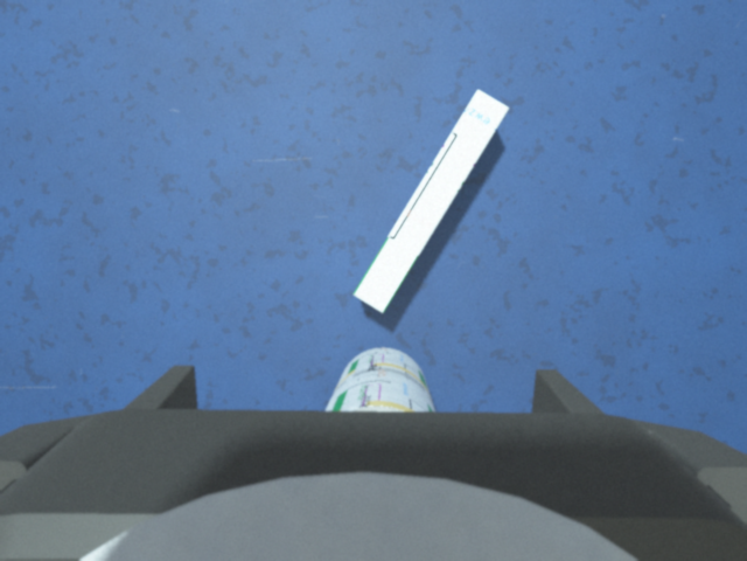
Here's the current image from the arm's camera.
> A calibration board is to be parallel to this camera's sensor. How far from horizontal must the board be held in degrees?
2
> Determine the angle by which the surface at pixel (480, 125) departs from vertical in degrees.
90
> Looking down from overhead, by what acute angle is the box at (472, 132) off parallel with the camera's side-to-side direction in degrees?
59
